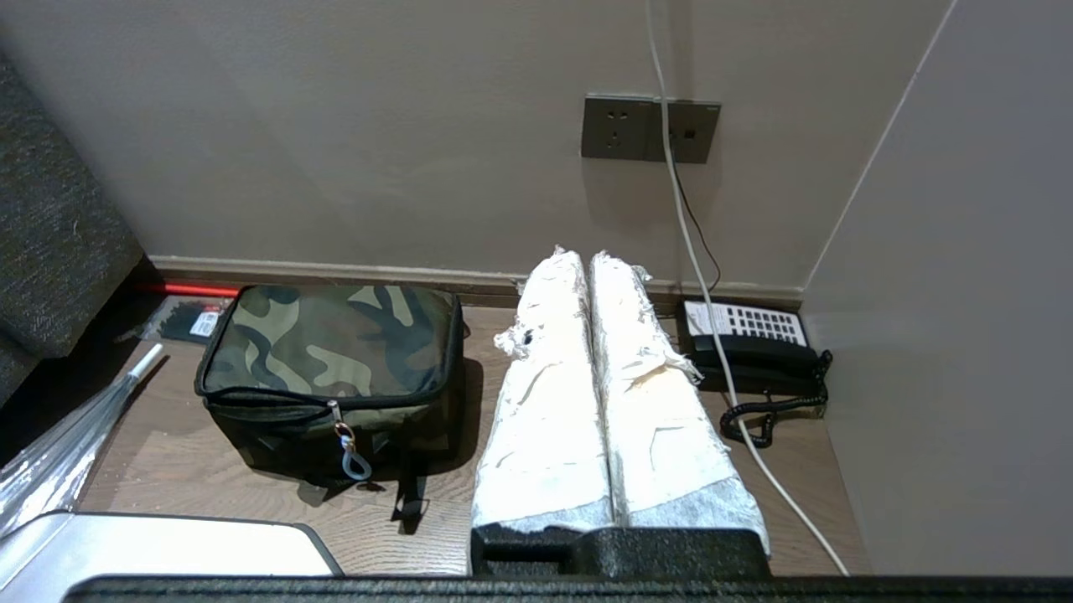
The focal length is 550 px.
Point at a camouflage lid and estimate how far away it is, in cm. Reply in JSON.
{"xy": [314, 340], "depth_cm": 71.6}
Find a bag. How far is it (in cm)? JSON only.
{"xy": [329, 382], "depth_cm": 68.1}
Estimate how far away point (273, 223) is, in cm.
89.7
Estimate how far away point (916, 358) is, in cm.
63.1
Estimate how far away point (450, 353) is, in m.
0.71
